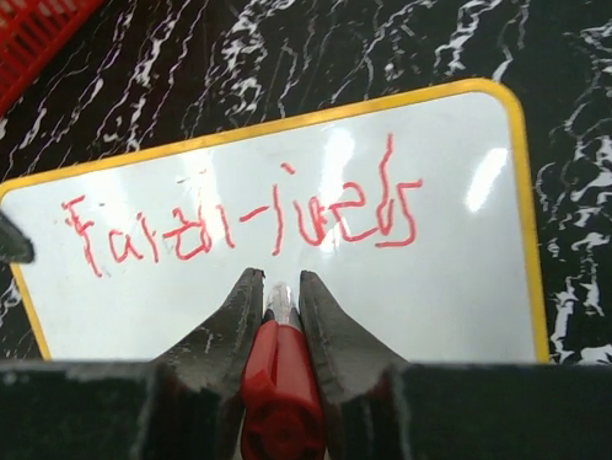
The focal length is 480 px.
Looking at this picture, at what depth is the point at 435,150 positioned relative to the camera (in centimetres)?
22.6

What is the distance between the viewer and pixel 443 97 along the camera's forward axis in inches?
8.63

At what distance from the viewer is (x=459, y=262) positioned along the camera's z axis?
236 mm

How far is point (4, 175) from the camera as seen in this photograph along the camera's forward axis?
1.647 feet

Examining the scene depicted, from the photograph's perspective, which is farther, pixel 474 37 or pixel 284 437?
pixel 474 37

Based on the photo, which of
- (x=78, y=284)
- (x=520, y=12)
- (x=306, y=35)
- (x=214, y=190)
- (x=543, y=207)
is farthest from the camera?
(x=306, y=35)

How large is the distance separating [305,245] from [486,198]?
0.090 meters

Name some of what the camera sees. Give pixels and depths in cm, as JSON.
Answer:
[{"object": "red-capped marker", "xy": [283, 396], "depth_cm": 7.1}]

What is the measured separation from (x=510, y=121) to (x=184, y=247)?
17.6 centimetres

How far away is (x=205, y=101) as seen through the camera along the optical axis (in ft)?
1.550

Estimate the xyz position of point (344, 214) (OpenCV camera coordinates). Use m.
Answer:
(0.019, -0.008, 0.242)

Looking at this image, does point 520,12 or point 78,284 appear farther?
point 520,12

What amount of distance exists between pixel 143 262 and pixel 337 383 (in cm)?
22.8

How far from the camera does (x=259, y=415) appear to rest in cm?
7.1

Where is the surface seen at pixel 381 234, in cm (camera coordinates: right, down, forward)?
(3.7, 0.2, 24.1)

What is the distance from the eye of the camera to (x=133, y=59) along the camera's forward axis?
525mm

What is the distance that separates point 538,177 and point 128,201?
0.948 ft

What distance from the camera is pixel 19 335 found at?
1.361 feet
